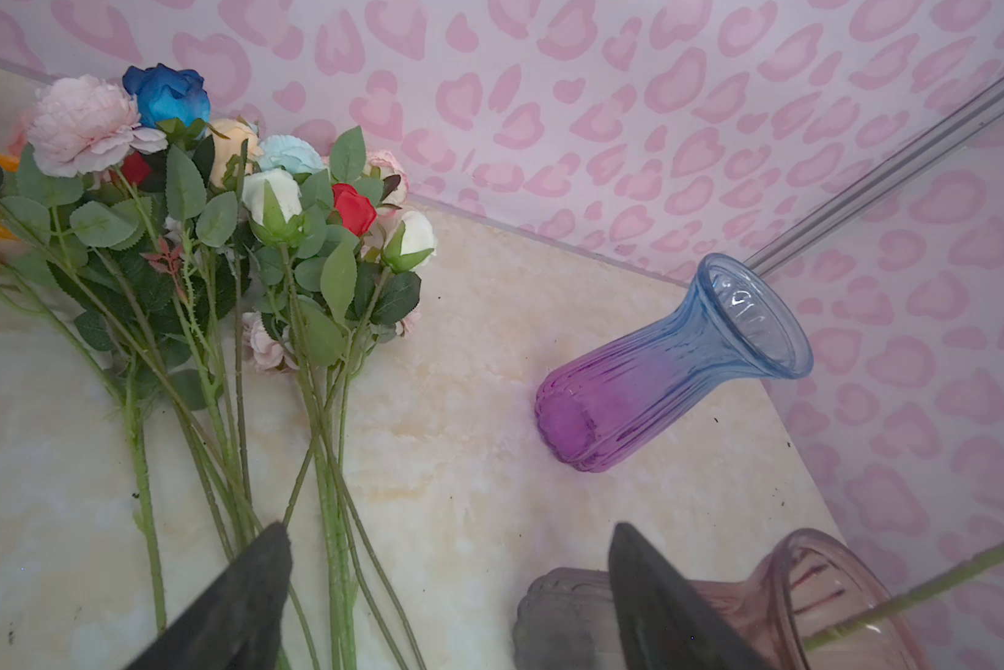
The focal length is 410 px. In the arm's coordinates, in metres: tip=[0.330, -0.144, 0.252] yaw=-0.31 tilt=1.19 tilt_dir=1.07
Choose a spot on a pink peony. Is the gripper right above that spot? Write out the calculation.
Pink peony: pixel (84, 132)
Where the gripper would land: (277, 628)
Offset right in the image ≈ -0.194 m
Offset up in the image ≈ 0.235 m
Image right, in the arm's axes = (cos(yaw), sin(yaw)) = (cos(-0.31), sin(-0.31)) = (0.952, -0.305)
Image up, in the arm's axes = (-sin(yaw), cos(yaw)) = (0.305, 0.952)
Move = offset right × image right + offset up × image up = -0.194 × (0.952, -0.305) + 0.235 × (0.305, 0.952) = (-0.113, 0.283) m
Target = tip + move = (0.330, -0.144) + (-0.113, 0.283) = (0.217, 0.139) m
Length of the move = √((-0.113)² + 0.283²) = 0.305 m
Lined up (within 0.02 m)? 0.305 ≥ 0.02, so no
